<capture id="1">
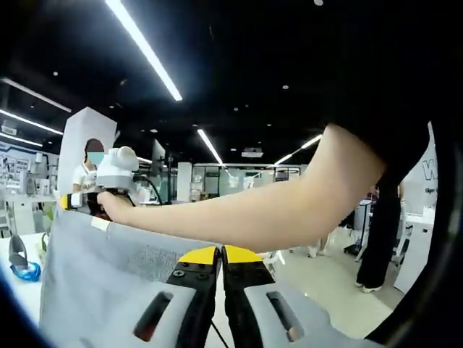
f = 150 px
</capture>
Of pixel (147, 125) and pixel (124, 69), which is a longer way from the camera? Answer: pixel (147, 125)
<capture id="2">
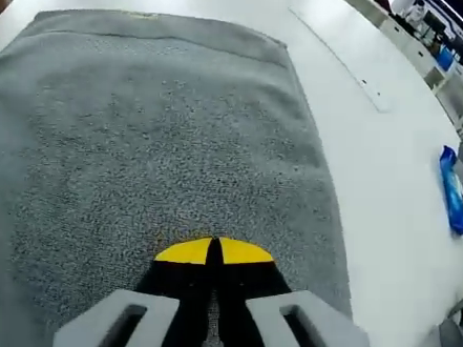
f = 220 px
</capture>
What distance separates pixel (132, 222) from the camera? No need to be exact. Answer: 0.1 m
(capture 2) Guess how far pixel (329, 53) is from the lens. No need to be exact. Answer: 0.3 m
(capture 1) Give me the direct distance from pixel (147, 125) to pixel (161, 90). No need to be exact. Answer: 1.4 m
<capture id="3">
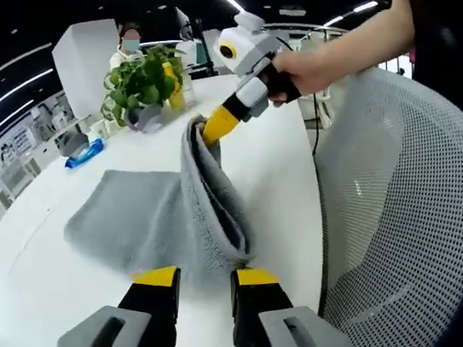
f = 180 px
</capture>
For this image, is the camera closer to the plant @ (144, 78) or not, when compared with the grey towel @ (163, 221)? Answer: no
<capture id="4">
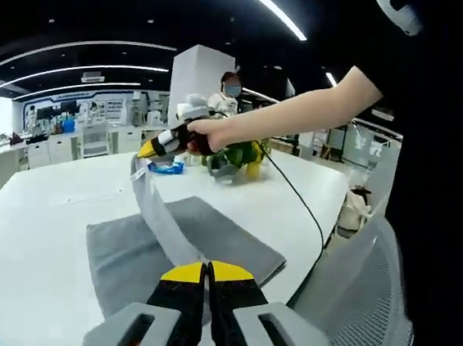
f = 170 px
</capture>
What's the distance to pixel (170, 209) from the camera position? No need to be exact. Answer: 0.5 m
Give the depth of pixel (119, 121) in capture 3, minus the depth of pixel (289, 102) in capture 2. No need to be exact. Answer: 0.4 m
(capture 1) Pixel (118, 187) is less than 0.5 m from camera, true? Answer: yes
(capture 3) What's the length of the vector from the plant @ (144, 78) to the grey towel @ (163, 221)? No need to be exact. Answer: 0.5 m
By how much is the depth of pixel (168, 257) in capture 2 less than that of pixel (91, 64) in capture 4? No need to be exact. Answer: 2.9 m
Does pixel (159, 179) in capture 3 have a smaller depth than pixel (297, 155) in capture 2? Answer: no
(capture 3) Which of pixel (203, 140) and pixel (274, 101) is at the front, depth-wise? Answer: pixel (203, 140)
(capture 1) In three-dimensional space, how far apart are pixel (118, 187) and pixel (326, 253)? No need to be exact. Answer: 3.0 m
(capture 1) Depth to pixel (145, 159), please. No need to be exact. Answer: 4.6 m
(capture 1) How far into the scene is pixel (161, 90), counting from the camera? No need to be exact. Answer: 2.3 m
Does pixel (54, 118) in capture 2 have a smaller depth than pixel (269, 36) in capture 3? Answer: yes
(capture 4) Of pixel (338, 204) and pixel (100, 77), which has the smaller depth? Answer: pixel (338, 204)
